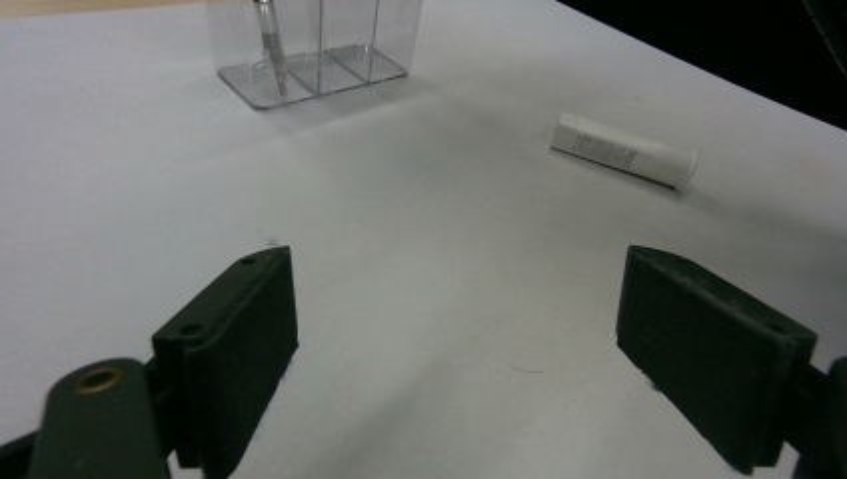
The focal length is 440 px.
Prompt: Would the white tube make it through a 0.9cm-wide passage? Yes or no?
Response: no

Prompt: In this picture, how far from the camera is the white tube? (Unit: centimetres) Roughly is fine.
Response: 28cm

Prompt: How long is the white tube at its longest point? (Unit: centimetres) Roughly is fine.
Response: 9cm

